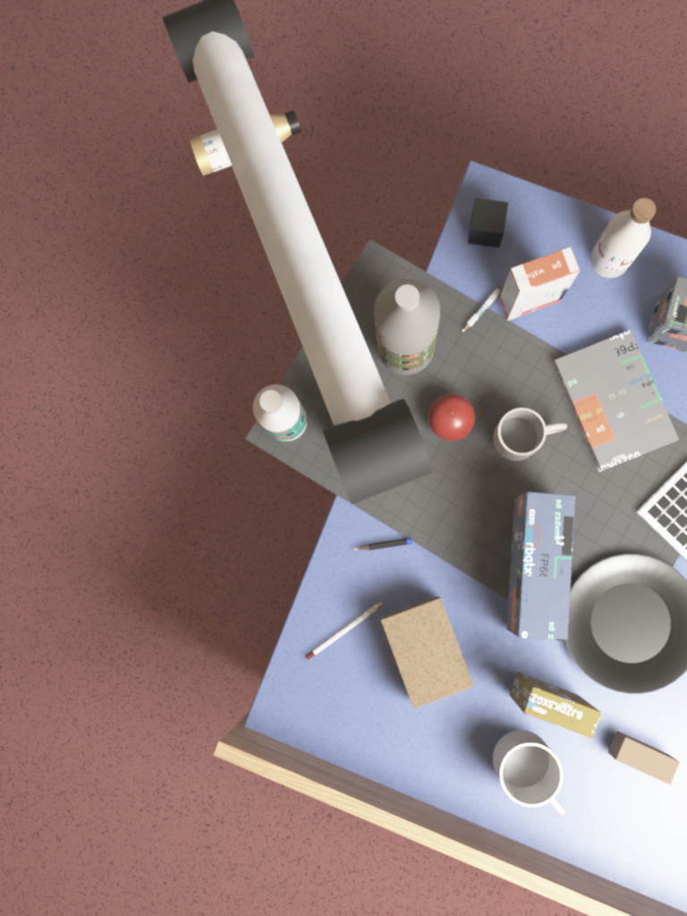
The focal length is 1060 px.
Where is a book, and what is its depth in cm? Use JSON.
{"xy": [615, 400], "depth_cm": 158.2}
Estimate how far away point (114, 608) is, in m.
2.220
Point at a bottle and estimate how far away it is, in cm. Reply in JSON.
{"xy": [623, 240], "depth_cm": 147.1}
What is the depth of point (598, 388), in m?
1.586
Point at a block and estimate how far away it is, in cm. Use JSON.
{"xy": [487, 223], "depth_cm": 157.2}
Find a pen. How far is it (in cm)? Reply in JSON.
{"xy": [343, 631], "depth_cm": 158.7}
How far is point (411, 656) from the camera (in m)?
1.503
